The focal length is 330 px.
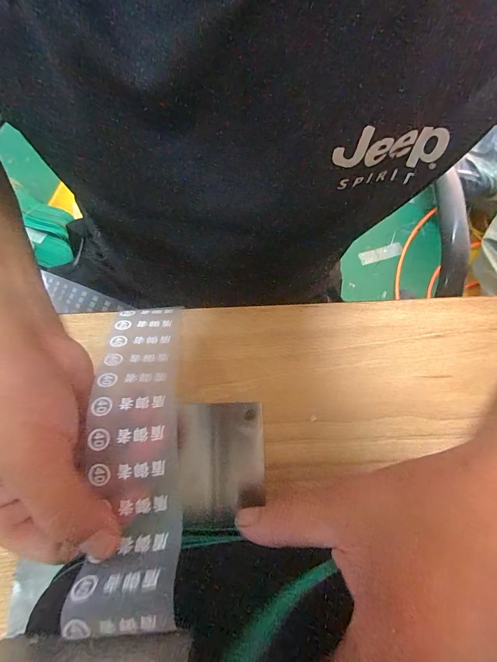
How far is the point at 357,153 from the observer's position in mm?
185

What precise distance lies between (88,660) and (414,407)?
8.26 inches

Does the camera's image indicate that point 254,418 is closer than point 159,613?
No

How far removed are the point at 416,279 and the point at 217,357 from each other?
40.70 inches

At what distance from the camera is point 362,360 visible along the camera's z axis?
230mm

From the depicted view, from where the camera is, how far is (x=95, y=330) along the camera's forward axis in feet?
0.781

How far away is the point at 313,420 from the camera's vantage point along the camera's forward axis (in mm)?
218

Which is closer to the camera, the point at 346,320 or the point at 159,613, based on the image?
the point at 159,613

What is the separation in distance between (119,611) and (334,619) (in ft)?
0.272

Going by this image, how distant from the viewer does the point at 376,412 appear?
8.65 inches

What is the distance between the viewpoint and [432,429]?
8.54 inches

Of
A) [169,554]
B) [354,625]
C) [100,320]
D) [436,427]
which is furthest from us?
[100,320]

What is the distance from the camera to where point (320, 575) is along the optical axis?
0.428 ft

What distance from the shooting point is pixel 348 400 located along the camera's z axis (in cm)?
22.1

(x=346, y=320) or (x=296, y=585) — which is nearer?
(x=296, y=585)

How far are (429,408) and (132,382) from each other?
0.619 feet

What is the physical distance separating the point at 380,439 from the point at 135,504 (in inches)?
5.89

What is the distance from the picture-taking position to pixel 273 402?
0.223 metres

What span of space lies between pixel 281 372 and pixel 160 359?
82mm

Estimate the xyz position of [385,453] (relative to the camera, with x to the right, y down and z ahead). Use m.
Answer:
(0.086, 0.077, 0.210)

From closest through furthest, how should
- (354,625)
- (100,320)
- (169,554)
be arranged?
(354,625) < (169,554) < (100,320)

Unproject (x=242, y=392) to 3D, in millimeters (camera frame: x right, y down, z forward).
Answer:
(-4, 41, 224)

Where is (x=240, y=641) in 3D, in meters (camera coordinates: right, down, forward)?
(-0.003, 0.122, 0.131)
